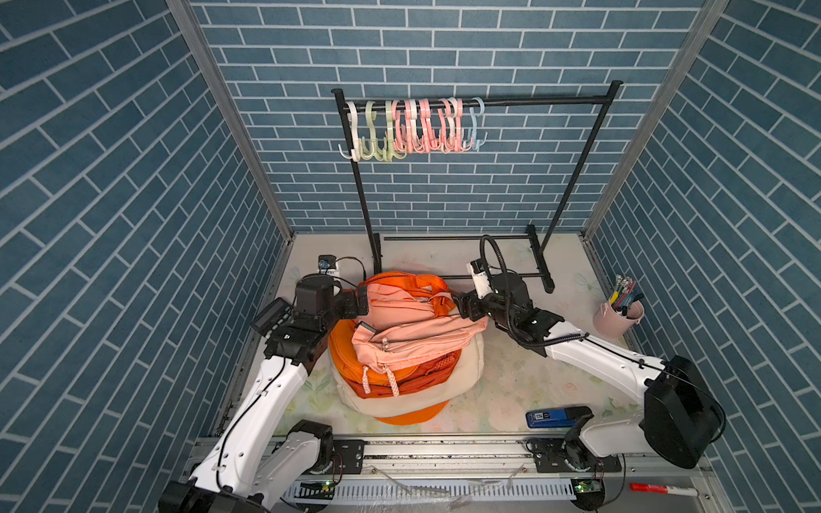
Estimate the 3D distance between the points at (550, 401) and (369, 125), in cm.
83.4
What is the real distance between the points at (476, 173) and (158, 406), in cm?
102.9
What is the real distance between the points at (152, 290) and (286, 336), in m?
0.35
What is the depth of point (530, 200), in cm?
114.9
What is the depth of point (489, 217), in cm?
122.3
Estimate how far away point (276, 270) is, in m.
1.18
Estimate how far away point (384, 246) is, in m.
1.21
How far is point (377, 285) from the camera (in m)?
0.87
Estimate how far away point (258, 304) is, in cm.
107.8
